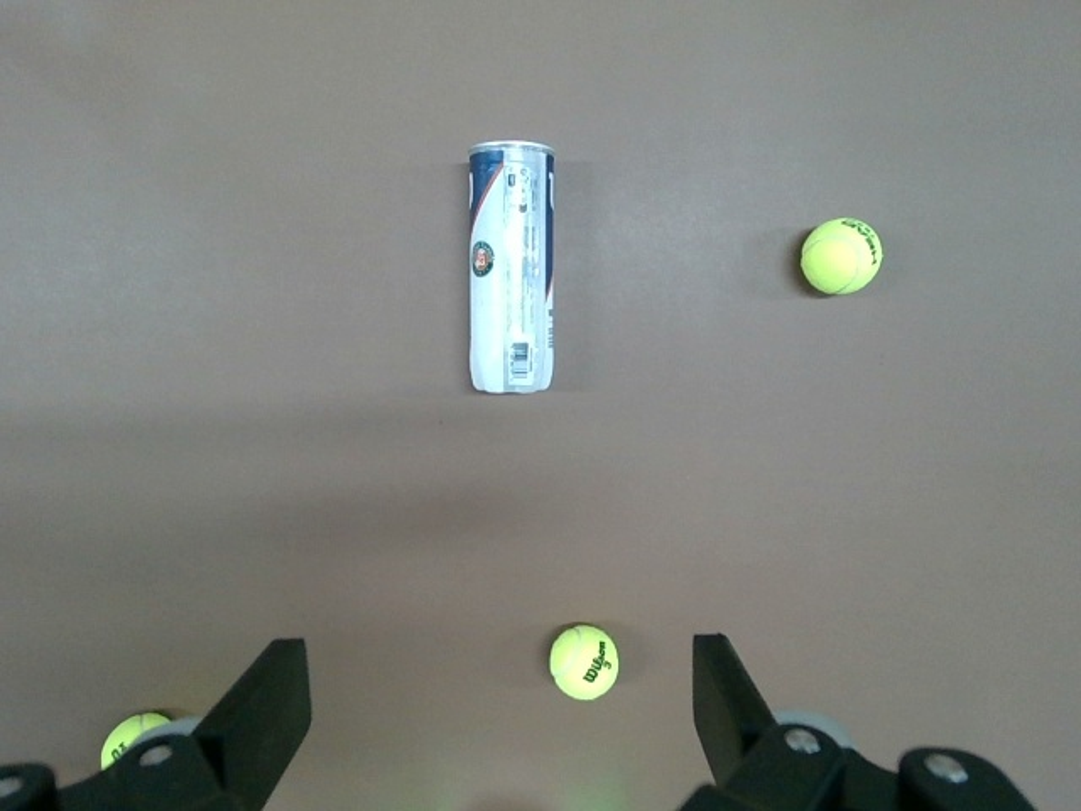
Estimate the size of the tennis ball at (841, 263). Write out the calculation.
Real size ~ 6.4 cm
Edge pixels: (841, 218), (841, 293)
Size in the image = 293 - 218 = 75 px
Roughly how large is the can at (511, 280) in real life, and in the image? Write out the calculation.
Real size ~ 21.2 cm
Edge pixels: (511, 141), (511, 392)
Size in the image = 392 - 141 = 251 px
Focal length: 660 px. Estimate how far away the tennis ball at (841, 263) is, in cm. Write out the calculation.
Depth = focal length * real size / size in the image = 660 * 6.4 / 75 = 56.3 cm
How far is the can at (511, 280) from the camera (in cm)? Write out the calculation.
Depth = focal length * real size / size in the image = 660 * 21.2 / 251 = 55.7 cm
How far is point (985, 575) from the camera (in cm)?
66.4
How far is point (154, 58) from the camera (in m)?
0.59
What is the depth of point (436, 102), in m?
0.59
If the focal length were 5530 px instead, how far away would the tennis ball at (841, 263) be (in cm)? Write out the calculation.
Depth = focal length * real size / size in the image = 5530 * 6.4 / 75 = 471.9 cm
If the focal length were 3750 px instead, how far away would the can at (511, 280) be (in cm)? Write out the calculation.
Depth = focal length * real size / size in the image = 3750 * 21.2 / 251 = 316.7 cm
